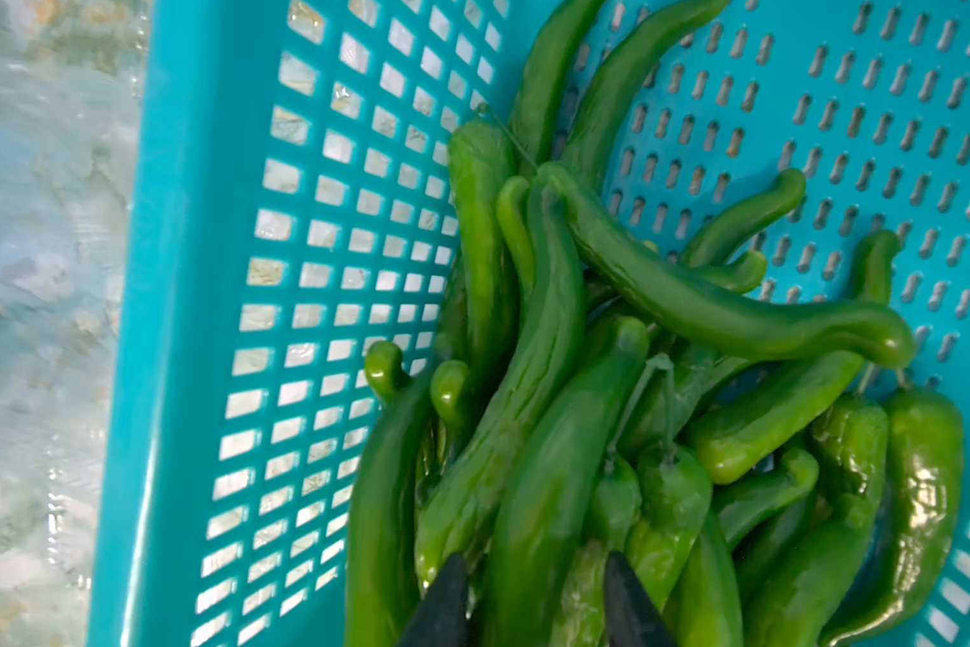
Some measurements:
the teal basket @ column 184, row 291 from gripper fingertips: 9.0 centimetres.
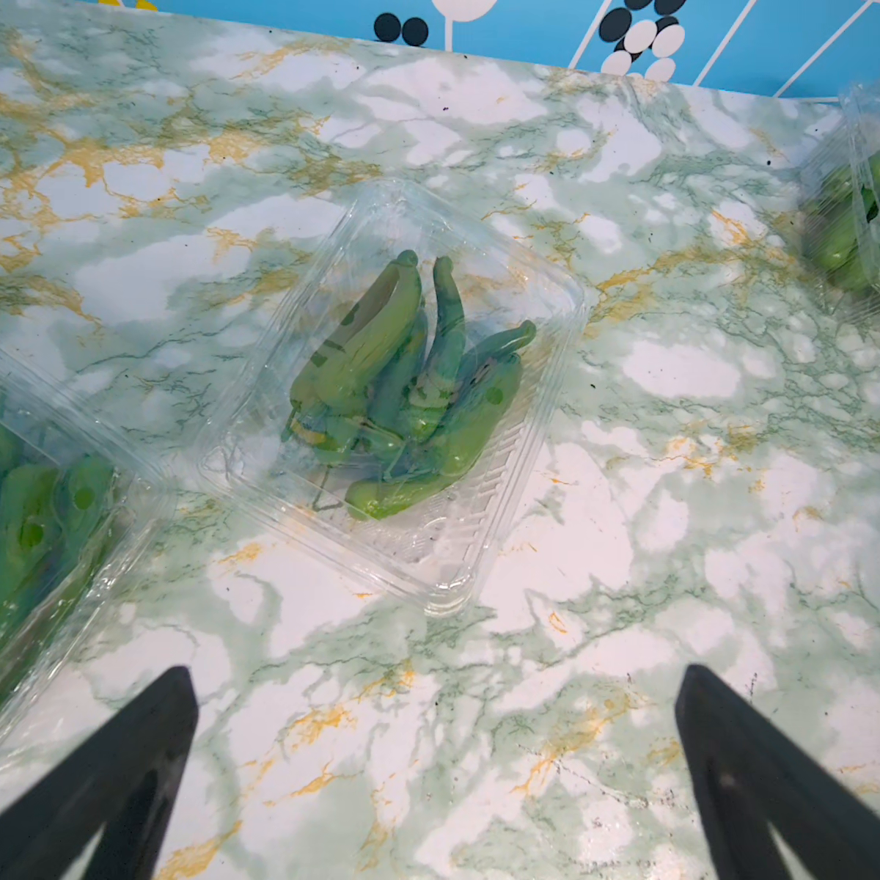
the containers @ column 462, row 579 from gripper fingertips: 17.5 centimetres.
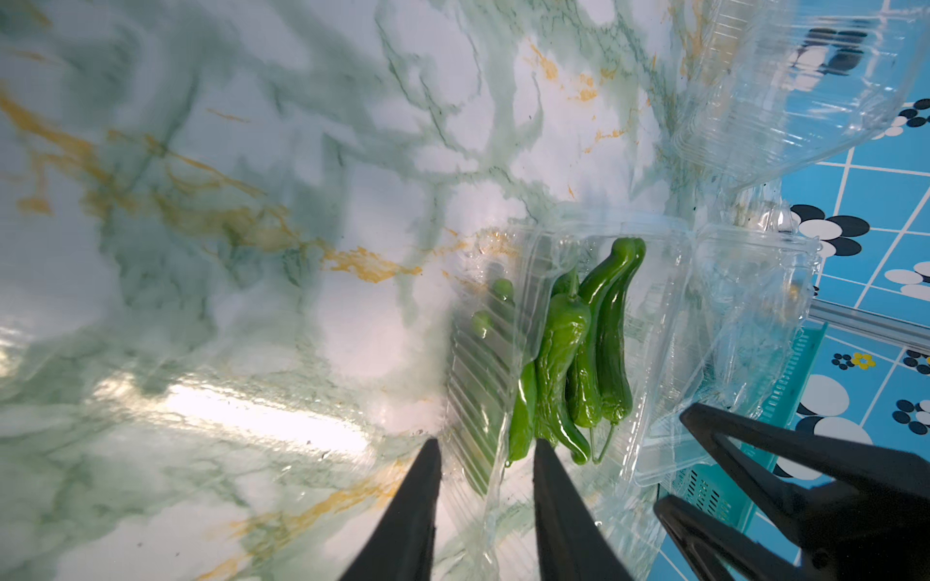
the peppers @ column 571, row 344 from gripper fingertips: 8.1 centimetres.
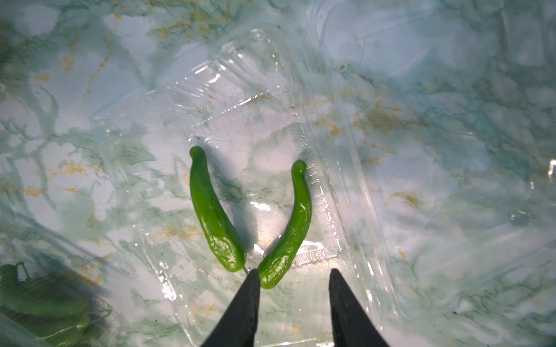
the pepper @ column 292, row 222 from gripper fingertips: 6.1 centimetres.
